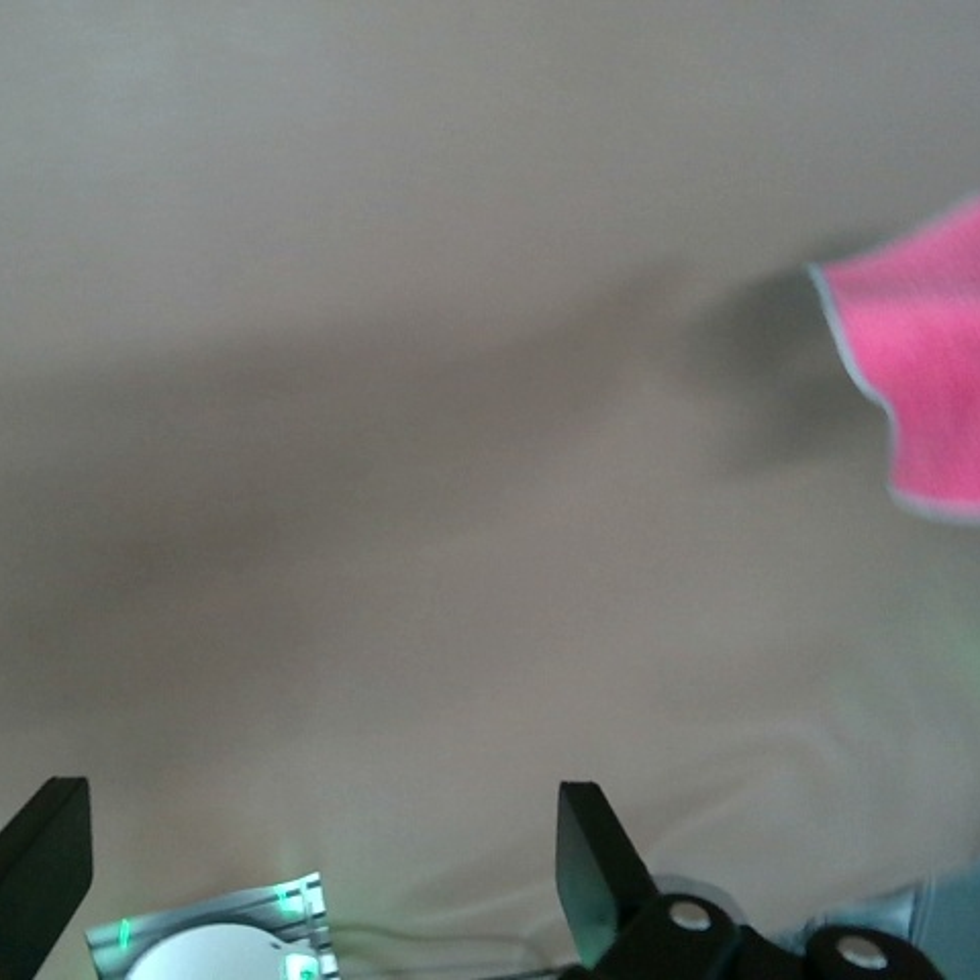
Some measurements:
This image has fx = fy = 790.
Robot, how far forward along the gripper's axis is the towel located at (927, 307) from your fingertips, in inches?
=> 10.9
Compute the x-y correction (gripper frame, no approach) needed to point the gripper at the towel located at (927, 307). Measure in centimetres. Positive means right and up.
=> [30.9, 14.3]
